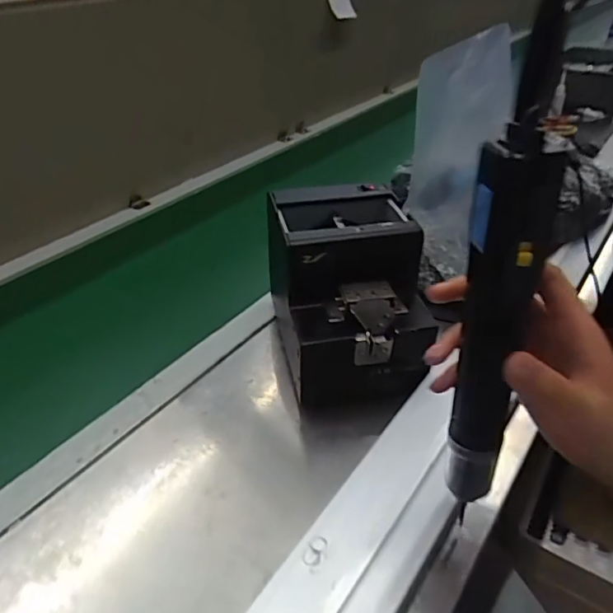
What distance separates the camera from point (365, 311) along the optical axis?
462 mm

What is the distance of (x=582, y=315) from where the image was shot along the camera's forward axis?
0.303 meters

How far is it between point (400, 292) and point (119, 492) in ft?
0.990

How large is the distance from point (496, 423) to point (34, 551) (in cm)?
34.1

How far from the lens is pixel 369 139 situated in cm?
104.9

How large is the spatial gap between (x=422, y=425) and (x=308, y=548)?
146 millimetres

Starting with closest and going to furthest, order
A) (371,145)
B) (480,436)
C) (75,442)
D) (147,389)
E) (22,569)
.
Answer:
(480,436) → (22,569) → (75,442) → (147,389) → (371,145)

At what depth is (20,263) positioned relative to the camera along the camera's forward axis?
74.2 centimetres

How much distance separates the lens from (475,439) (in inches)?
13.01

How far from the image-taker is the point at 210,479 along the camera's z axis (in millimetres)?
431

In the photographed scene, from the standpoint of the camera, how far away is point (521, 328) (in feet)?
1.042

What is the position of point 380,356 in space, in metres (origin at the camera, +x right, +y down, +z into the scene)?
(0.066, 0.045, 0.469)

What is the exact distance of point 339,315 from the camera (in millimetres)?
470

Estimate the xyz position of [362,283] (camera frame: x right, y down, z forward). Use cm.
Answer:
(5.2, -2.1, 48.1)

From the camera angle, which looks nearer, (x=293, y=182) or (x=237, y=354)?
(x=237, y=354)

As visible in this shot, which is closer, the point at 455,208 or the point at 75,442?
the point at 75,442

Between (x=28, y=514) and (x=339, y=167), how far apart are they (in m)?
0.911

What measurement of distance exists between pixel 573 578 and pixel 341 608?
0.678 m

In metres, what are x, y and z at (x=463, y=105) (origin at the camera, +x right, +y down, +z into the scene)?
(0.184, -0.236, 0.616)

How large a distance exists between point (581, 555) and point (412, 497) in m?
0.629

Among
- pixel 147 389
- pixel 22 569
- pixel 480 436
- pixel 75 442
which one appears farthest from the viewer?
pixel 147 389

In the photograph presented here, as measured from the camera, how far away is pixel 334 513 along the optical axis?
1.243 ft

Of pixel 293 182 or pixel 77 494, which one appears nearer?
pixel 77 494
